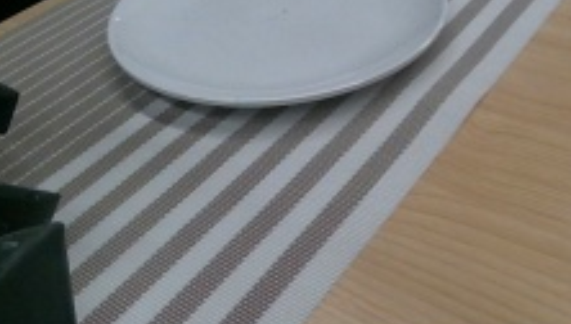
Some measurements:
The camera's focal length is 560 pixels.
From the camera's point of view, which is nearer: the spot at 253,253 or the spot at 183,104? The spot at 253,253
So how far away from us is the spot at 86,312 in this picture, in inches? About 8.4 in
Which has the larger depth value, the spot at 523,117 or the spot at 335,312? The spot at 523,117
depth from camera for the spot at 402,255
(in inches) About 8.6 in
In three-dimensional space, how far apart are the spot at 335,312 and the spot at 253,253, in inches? About 1.7 in
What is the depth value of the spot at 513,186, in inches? About 9.4 in
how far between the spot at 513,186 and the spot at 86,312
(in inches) About 7.2 in
